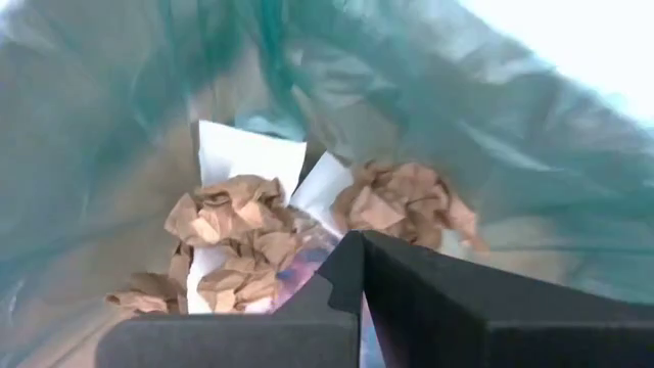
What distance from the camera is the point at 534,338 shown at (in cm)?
3.9

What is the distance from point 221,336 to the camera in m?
0.035

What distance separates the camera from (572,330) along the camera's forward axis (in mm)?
38

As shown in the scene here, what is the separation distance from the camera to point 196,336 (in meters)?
0.035

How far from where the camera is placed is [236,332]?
0.115 feet

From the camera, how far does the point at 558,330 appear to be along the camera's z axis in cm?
3.9
